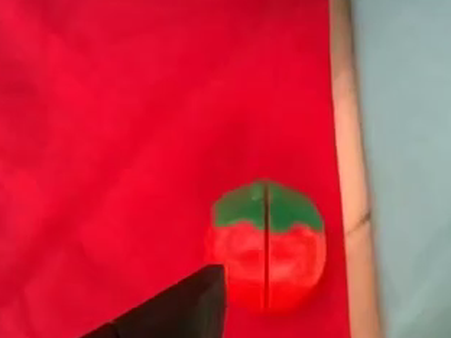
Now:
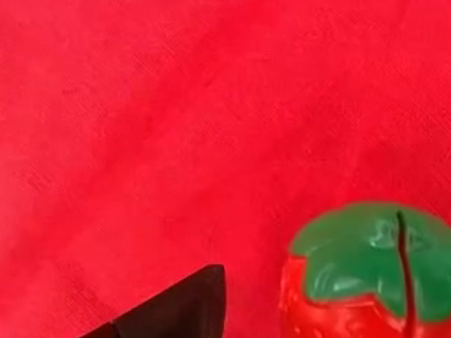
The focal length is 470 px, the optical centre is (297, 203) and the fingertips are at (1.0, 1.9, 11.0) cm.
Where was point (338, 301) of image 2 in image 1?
[230, 229]
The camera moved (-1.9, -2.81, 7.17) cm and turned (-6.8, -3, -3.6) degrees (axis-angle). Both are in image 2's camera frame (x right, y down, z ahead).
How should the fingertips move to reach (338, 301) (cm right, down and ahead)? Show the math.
In image 1: (230, 229)
Lens distortion: small
With the camera's turn undone = (230, 229) rotated by (6.8, 3, 3.6) degrees = (255, 170)
Shift in y = 170 − 301 = -131 px
Pixels from centre = 170 − 203 = -33 px
Depth = (focal length × move down − pixels from centre × move ahead) ÷ shift = (470 × (-2.81) − (-33) × 7.17) ÷ (-131) = (-1320.7 − (-236.61)) ÷ (-131) = -1084.09 ÷ (-131) = 8.3 cm
Right of the camera = (x − centre x) × depth ÷ focal length = (338 − 297) × 8.3 ÷ 470 = 0.7 cm
Down from the camera = (y − centre y) × depth ÷ focal length = (301 − 203) × 8.3 ÷ 470 = 1.7 cm
From the fingertips = (right, down, depth) − fingertips = (0.7, 1.7, 8.3) − (1.0, 1.9, 11.0) = (-0.3, -0.2, -2.7) cm
Between the fingers? maybe
